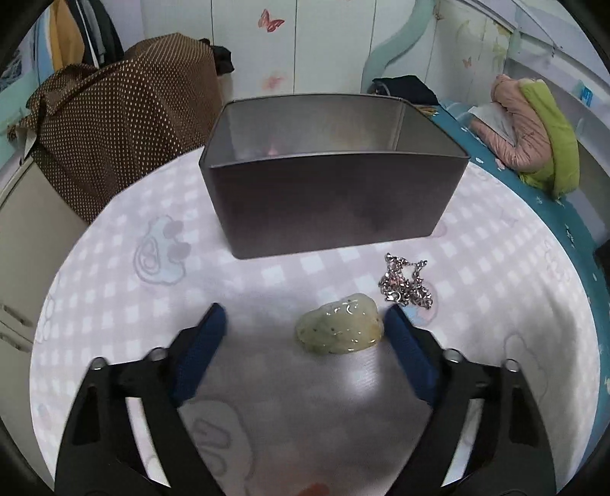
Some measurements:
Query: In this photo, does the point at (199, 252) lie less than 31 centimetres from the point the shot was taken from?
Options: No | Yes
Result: Yes
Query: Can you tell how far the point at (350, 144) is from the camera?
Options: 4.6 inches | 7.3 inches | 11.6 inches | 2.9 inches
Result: 7.3 inches
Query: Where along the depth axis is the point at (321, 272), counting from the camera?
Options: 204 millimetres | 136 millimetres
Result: 136 millimetres
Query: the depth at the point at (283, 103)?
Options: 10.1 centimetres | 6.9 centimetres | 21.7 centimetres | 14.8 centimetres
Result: 14.8 centimetres
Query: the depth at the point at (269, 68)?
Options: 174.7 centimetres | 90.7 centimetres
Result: 90.7 centimetres
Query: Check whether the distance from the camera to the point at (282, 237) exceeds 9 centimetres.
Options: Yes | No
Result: Yes
